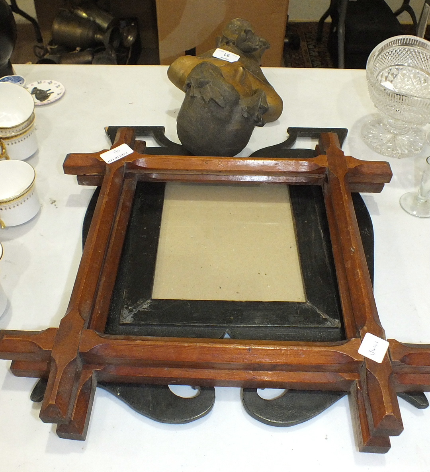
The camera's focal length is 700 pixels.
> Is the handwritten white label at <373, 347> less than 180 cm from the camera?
yep
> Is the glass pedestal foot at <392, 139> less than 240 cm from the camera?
yep
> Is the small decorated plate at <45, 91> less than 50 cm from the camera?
nope
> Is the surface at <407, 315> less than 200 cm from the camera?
yep
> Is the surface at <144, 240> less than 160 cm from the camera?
yep
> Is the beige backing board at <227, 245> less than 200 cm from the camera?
yep
